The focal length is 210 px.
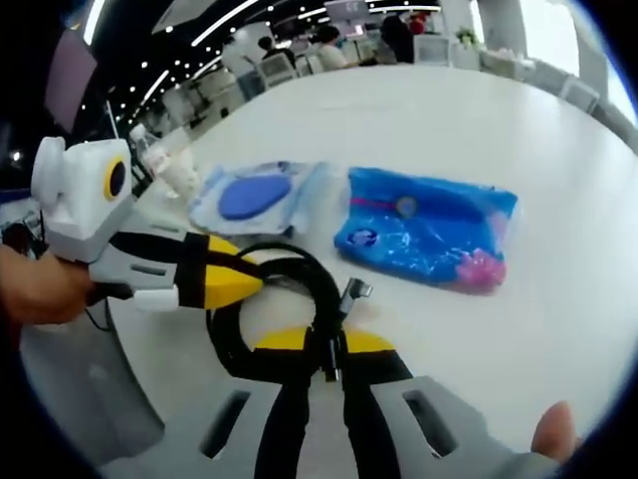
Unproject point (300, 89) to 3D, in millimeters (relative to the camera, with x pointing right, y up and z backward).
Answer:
(-71, 566, -659)

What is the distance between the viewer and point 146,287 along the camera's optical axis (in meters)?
0.095

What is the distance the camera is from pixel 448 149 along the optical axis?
21.2 centimetres

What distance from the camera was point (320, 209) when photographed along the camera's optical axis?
208 millimetres

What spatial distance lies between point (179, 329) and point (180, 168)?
0.247 meters

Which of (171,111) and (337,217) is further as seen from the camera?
(171,111)

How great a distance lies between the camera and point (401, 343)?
115 mm

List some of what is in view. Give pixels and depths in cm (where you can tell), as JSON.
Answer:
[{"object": "cable", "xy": [298, 262]}, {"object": "blue packet", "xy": [424, 229], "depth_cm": 14.2}]

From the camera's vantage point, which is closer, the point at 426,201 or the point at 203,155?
the point at 426,201

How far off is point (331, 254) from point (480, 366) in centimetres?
14.3

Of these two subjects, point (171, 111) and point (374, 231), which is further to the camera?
point (171, 111)

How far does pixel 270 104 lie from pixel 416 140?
585 millimetres

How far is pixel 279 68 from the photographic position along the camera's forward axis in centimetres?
212.8

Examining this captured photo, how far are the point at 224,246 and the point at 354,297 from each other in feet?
0.361

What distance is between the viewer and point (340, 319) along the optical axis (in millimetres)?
132

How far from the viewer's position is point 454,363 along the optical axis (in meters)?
0.094

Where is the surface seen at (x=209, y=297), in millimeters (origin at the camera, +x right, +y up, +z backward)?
(-73, -38, -125)

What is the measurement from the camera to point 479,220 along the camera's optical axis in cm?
12.3
